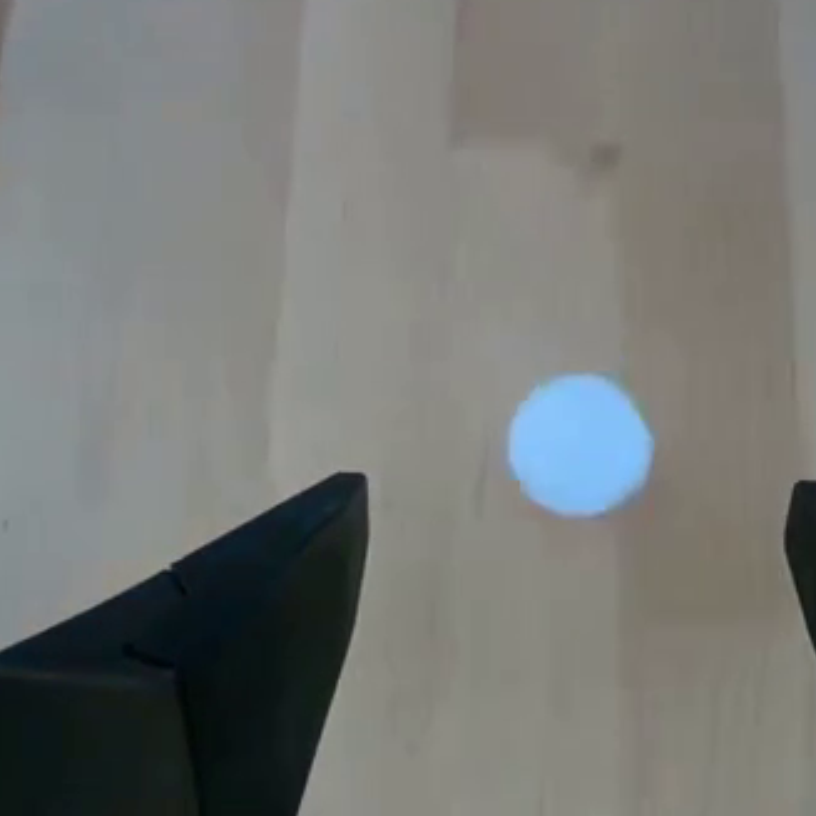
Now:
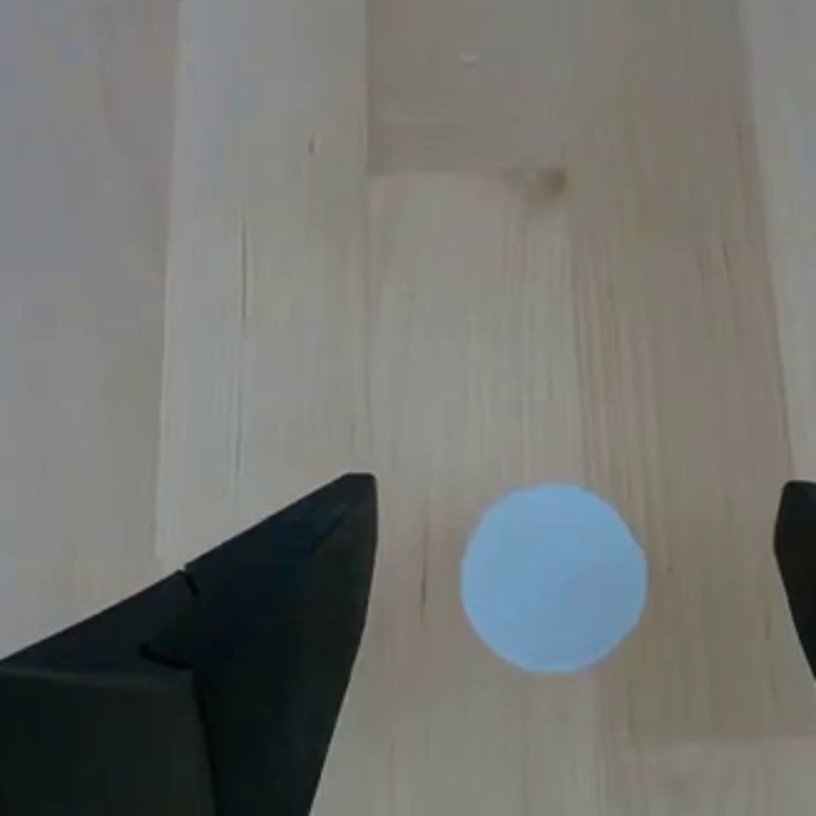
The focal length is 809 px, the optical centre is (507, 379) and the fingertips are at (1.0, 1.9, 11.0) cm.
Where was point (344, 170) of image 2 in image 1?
[432, 147]
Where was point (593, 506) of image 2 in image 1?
[613, 402]
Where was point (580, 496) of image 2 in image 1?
[604, 386]
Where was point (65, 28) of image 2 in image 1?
[217, 28]
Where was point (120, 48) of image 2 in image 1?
[259, 44]
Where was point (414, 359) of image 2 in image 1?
[481, 307]
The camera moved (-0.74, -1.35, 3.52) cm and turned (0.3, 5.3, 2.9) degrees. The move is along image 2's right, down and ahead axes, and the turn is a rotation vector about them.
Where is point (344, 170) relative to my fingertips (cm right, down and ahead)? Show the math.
Match in image 1: (432, 147)
Lens distortion: small
Corrected for the turn = (432, 147) rotated by (-0.3, -5.3, -2.9) degrees = (344, 154)
Parallax in y = 154 - 170 = -16 px
Pixels from centre = 154 - 379 = -225 px
Depth = (focal length * move down - pixels from centre * move ahead) / parallax = (809 * (-1.35) - (-225) * 3.52) / (-16) = (-1092.15 - (-792)) / (-16) = -300.15 / (-16) = 18.8 cm
Right of the camera = (x - centre x) * depth / focal length = (344 - 507) * 18.8 / 809 = -3.8 cm
Down from the camera = (y - centre y) * depth / focal length = (170 - 379) * 18.8 / 809 = -4.9 cm
Offset = (right, down, depth) - fingertips = (-3.8, -4.9, 18.8) - (1.0, 1.9, 11.0) = (-4.8, -6.8, 7.8) cm
Would closing now pinch that exact spot? no
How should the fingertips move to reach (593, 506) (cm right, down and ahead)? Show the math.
Match in image 1: (613, 402)
Lens distortion: small
Corrected for the turn = (613, 402) rotated by (-0.3, -5.3, -2.9) degrees = (539, 403)
Parallax in y = 403 - 506 = -103 px
Pixels from centre = 403 - 379 = 24 px
Depth = (focal length * move down - pixels from centre * move ahead) / parallax = (809 * (-1.35) - 24 * 3.52) / (-103) = (-1092.15 - 84.48) / (-103) = -1176.63 / (-103) = 11.4 cm
Right of the camera = (x - centre x) * depth / focal length = (593 - 507) * 11.4 / 809 = 1.2 cm
Down from the camera = (y - centre y) * depth / focal length = (506 - 379) * 11.4 / 809 = 1.8 cm
Offset = (right, down, depth) - fingertips = (1.2, 1.8, 11.4) - (1.0, 1.9, 11.0) = (0.2, -0.1, 0.4) cm
Would closing now pinch that exact spot? yes
